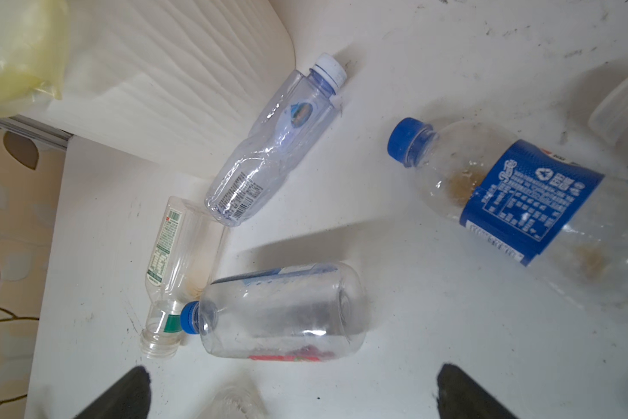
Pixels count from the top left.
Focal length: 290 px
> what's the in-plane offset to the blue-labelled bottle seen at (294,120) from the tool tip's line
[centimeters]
right: 0.1, then up: 4.5
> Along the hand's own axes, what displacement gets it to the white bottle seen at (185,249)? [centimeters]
left: 11.3, then down: 7.4, then forward: 19.6
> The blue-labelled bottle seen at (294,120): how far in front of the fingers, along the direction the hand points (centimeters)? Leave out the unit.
21.8
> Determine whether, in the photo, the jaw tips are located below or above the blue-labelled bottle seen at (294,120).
below
